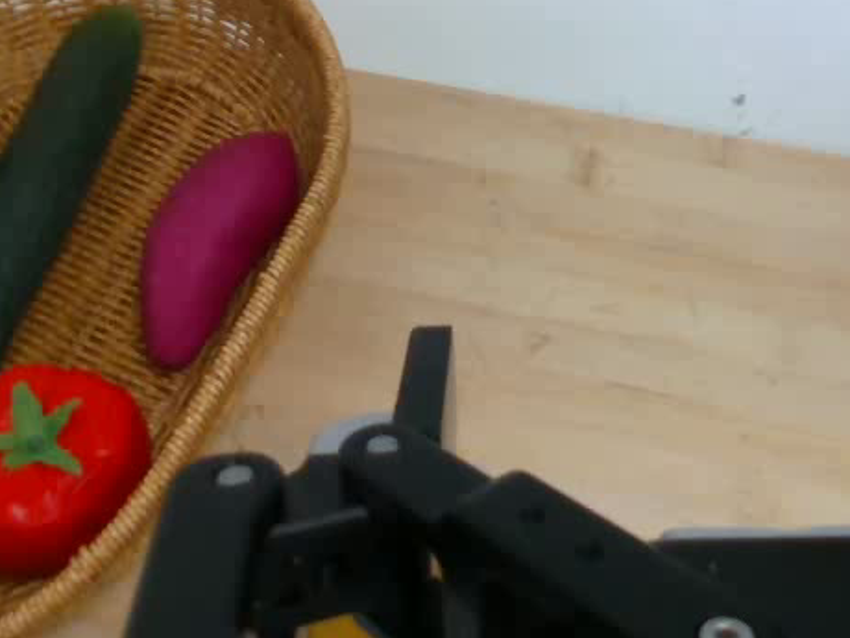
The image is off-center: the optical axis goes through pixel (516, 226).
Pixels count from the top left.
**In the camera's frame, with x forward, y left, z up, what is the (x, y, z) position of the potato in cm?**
[49.3, 12.6, 0.8]

